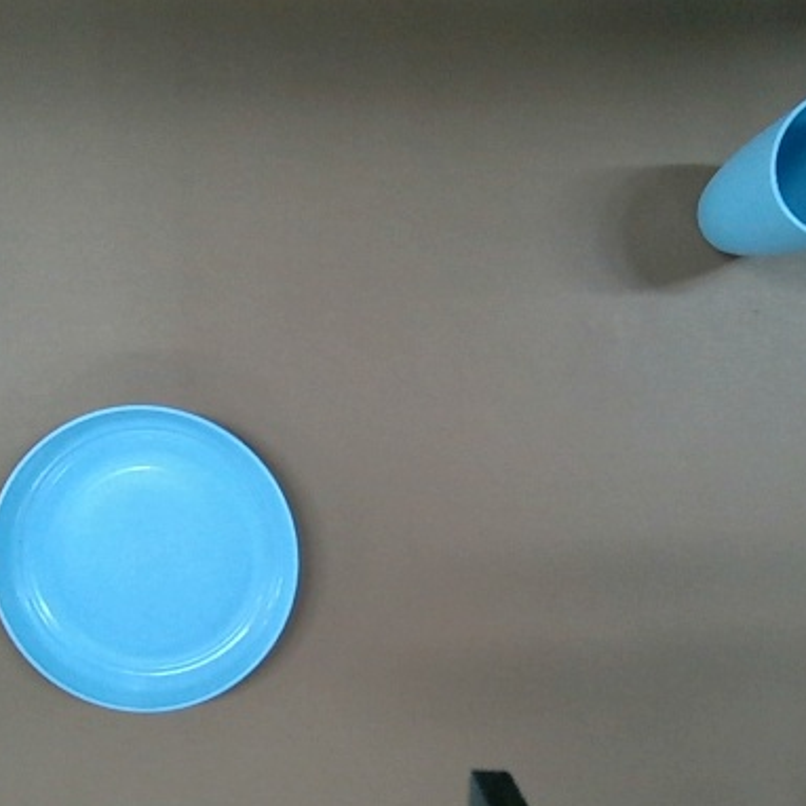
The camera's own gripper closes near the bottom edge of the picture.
Prompt: Would a move to the left bring the gripper in line with the light blue plate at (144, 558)?
A: No
B: Yes
Response: B

Prompt: In gripper-forward terms, how far away is the light blue plate from the tips?
A: 0.380 m
B: 0.254 m
C: 0.170 m
D: 0.569 m
Response: A

